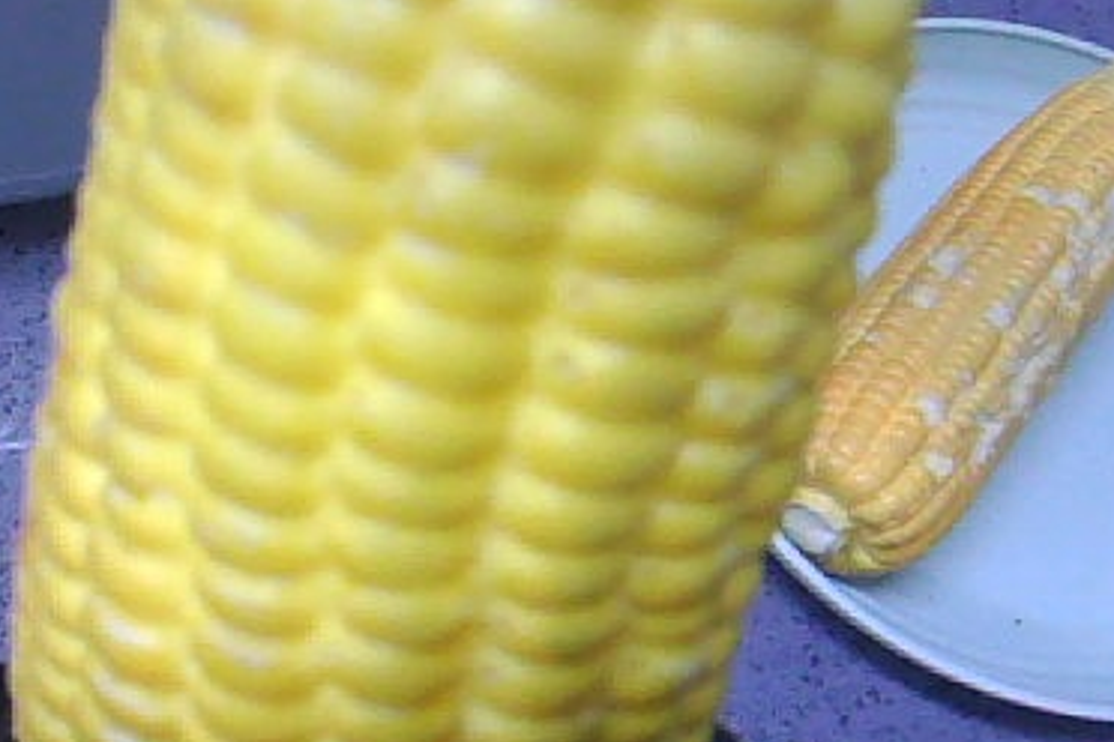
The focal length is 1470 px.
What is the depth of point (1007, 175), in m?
0.369
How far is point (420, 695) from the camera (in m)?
0.083
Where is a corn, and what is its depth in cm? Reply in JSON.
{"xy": [513, 40], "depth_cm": 7.0}
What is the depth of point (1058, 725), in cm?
35.6
